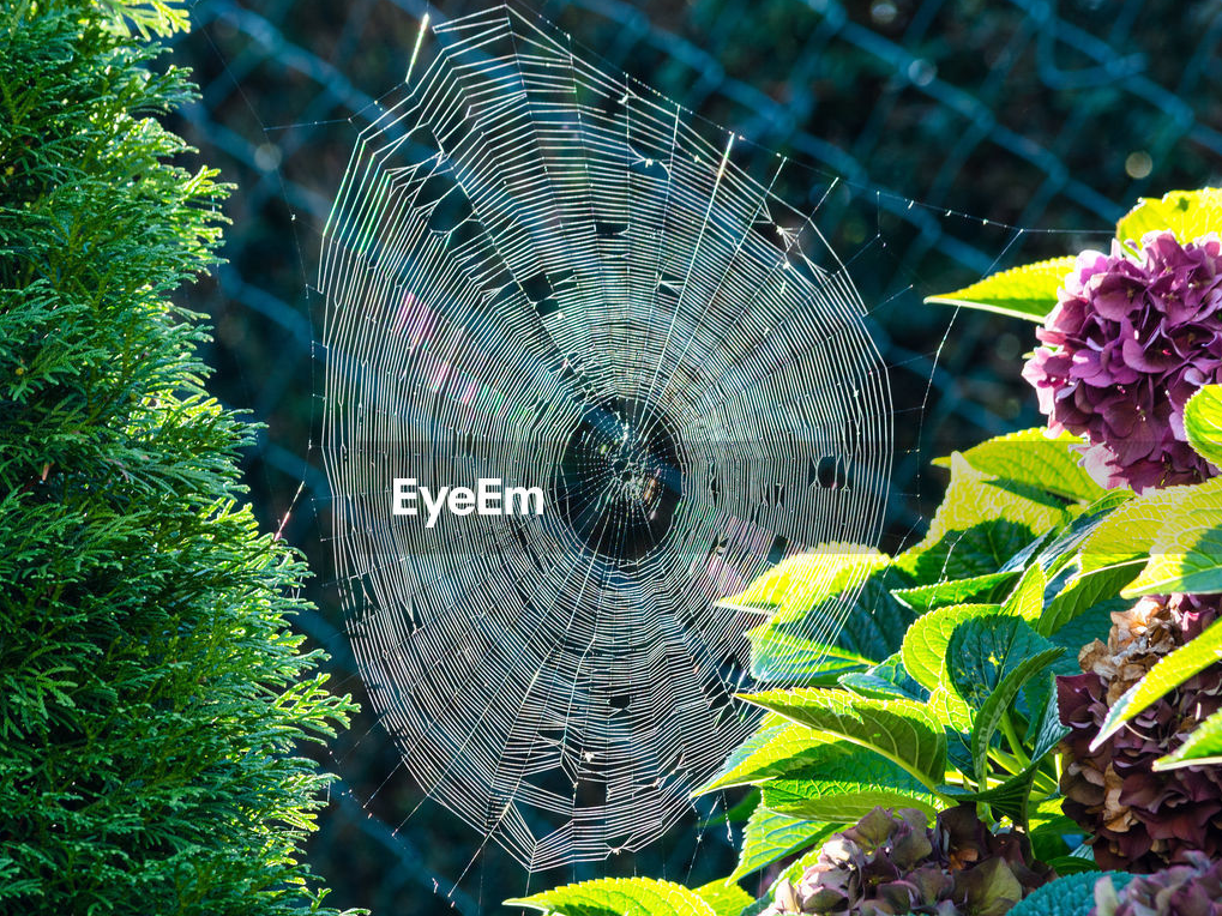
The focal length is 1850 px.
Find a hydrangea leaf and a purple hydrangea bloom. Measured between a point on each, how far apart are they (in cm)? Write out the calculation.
Hydrangea leaf: pixel (866, 724), depth ≈ 89.7 cm
Purple hydrangea bloom: pixel (1160, 351), depth ≈ 94.7 cm
Difference across the image ≈ 24.3 cm
Depth difference = 94.7 - 89.7 = 5.0 cm
Total distance = √(difference across the image² + depth difference²) = √(24.3² + 5.0²) = 24.8 cm
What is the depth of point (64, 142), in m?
1.093
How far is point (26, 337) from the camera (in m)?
1.065
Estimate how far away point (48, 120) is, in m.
1.086
